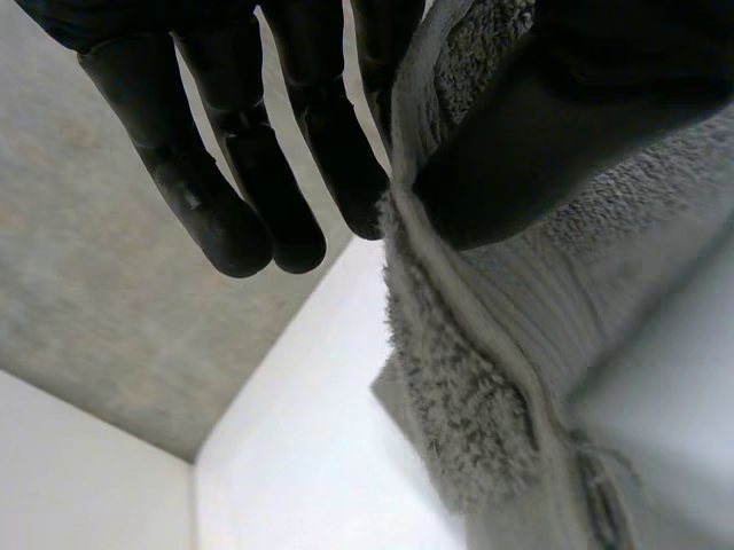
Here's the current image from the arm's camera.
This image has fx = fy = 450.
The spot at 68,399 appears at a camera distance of 0.64 m.
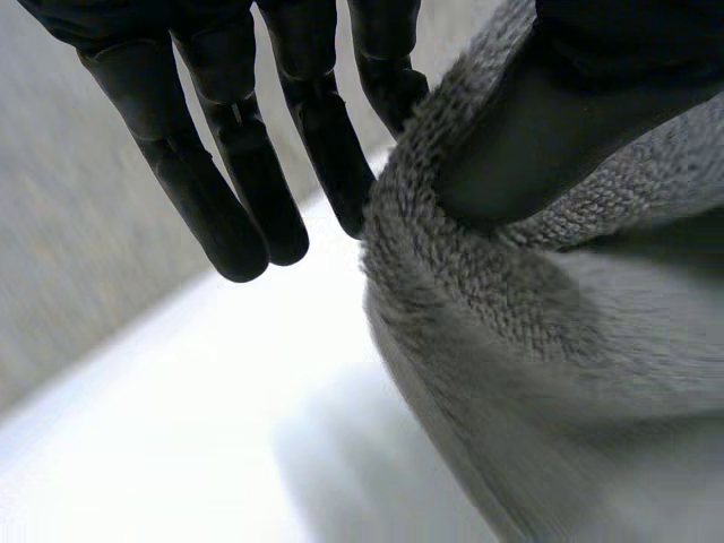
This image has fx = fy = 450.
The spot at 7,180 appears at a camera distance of 0.54 m.
